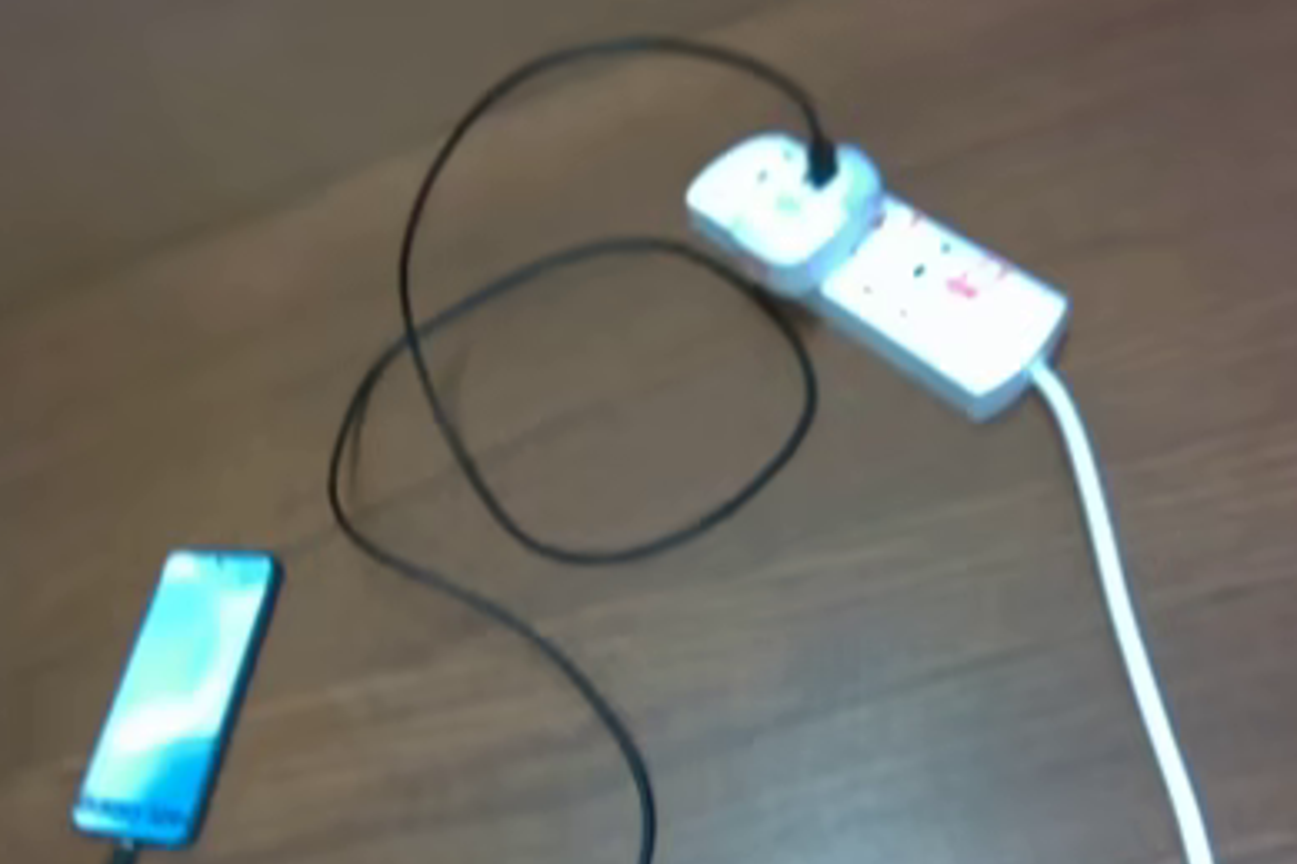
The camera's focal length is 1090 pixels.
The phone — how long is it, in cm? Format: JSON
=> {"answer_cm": 15.9}
